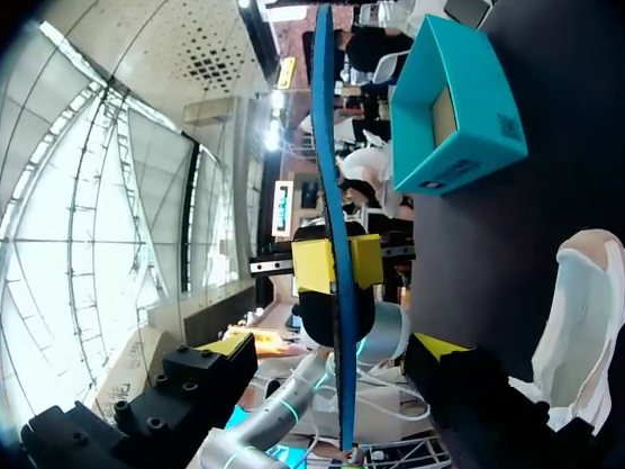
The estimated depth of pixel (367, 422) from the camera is 726 mm.
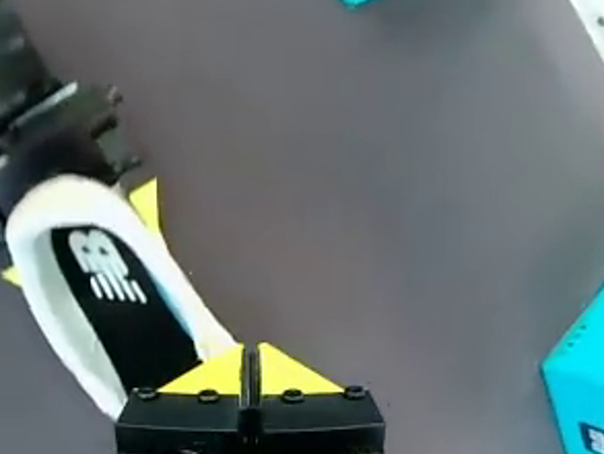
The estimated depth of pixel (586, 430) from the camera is 365 mm.
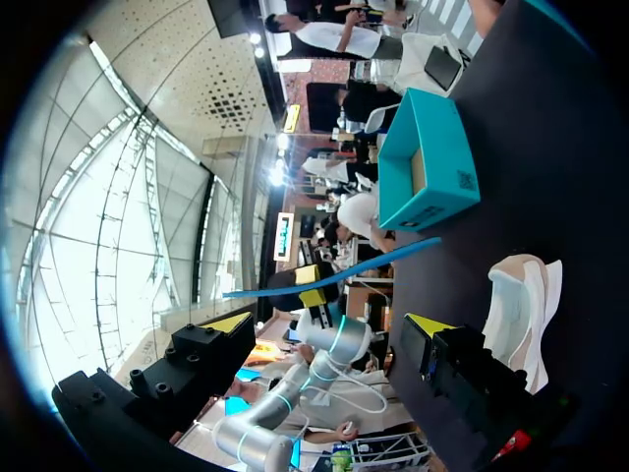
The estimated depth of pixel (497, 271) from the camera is 180 mm.
